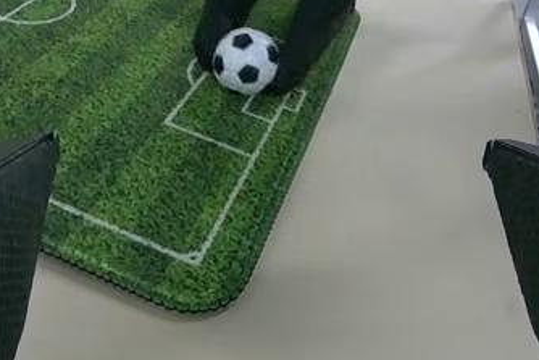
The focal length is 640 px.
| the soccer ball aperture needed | 2.2 cm |
